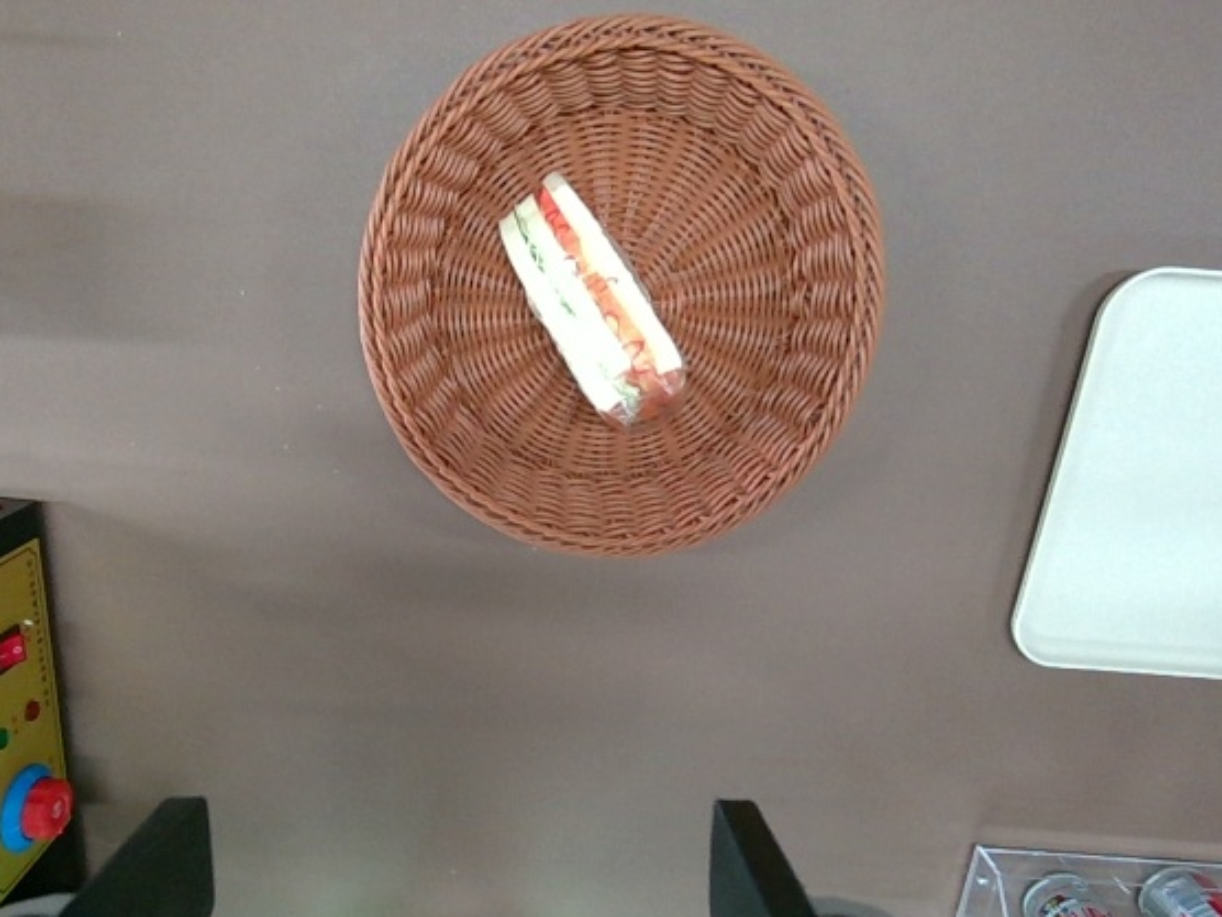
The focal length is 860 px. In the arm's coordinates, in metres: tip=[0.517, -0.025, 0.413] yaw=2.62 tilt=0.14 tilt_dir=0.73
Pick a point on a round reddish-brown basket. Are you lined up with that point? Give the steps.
Round reddish-brown basket: pixel (440, 418)
Spot straight below the gripper: (536, 436)
Gap right in the image ≈ -0.058 m
Gap up in the image ≈ 0.014 m
Image right, in the arm's axes = (cos(yaw), sin(yaw)) = (cos(2.62), sin(2.62)) = (-0.867, 0.498)
Image up, in the arm's axes = (-sin(yaw), cos(yaw)) = (-0.498, -0.867)
Move = gap right × image right + gap up × image up = -0.058 × (-0.867, 0.498) + 0.014 × (-0.498, -0.867) = (0.043, -0.041) m
Goal = tip + move = (0.517, -0.025) + (0.043, -0.041) = (0.560, -0.066) m
Distance to move = √(0.043² + (-0.041)²) = 0.059 m
Lined up (within 0.02 m)? 0.059 ≥ 0.02, so no
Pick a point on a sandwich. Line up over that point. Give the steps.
Sandwich: pixel (592, 306)
Spot straight below the gripper: (536, 436)
Gap right in the image ≈ 0.032 m
Gap up in the image ≈ 0.083 m
Image right, in the arm's axes = (cos(yaw), sin(yaw)) = (cos(2.62), sin(2.62)) = (-0.867, 0.498)
Image up, in the arm's axes = (-sin(yaw), cos(yaw)) = (-0.498, -0.867)
Move = gap right × image right + gap up × image up = 0.032 × (-0.867, 0.498) + 0.083 × (-0.498, -0.867) = (-0.069, -0.056) m
Goal = tip + move = (0.517, -0.025) + (-0.069, -0.056) = (0.448, -0.081) m
Distance to move = √((-0.069)² + (-0.056)²) = 0.089 m
Already lined up (within 0.02 m)? 0.089 ≥ 0.02, so no
